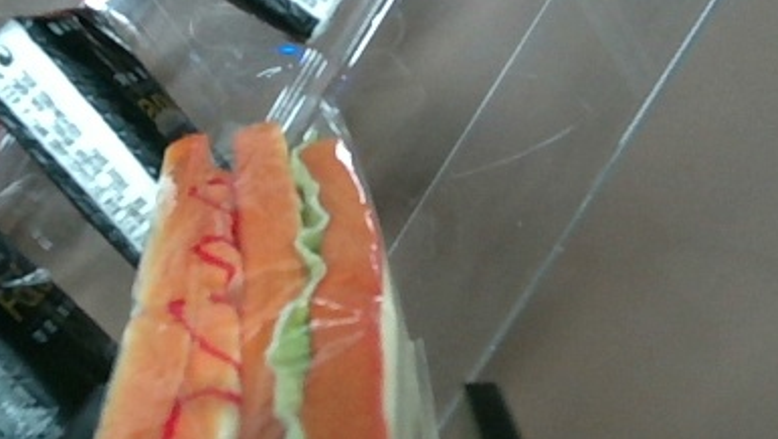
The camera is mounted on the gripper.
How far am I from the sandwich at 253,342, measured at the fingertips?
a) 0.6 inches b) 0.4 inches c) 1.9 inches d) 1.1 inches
d
